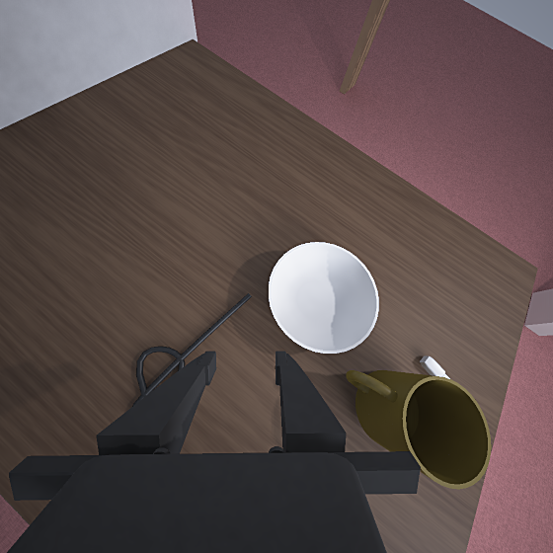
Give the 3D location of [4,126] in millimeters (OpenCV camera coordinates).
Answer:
(-398, -219, 318)

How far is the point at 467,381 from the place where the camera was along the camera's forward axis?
0.289 metres

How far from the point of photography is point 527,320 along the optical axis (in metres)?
1.192

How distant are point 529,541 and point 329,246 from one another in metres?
1.545

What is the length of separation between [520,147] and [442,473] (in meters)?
2.683

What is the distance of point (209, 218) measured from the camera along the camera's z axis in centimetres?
31.6

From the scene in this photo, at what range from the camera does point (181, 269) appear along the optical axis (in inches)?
11.24

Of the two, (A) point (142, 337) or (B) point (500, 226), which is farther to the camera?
(B) point (500, 226)

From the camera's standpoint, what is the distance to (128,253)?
0.927 ft

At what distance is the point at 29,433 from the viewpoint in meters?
0.211

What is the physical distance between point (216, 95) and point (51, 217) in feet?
1.112

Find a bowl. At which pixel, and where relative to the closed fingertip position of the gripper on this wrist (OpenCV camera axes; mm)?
(323, 297), offset (82, -23, 162)

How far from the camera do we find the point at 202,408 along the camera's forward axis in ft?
0.779

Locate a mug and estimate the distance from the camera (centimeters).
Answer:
(431,423), 24.4 centimeters

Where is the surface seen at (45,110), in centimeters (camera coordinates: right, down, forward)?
(-35.9, -25.9, 33.9)

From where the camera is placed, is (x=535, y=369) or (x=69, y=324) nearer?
(x=69, y=324)

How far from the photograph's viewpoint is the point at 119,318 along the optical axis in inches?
10.06

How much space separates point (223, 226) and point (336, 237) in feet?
0.559

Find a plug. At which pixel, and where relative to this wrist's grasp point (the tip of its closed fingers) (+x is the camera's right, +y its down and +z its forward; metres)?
[433, 366], offset (0.218, 0.064, 0.143)

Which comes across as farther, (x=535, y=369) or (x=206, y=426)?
(x=535, y=369)
